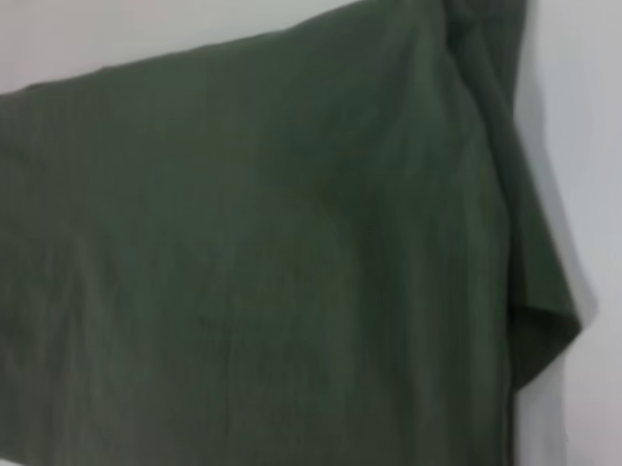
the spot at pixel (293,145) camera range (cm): 29.6
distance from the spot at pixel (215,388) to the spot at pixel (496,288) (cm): 14.2
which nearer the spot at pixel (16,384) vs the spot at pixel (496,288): spot at pixel (496,288)
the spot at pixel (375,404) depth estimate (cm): 24.8
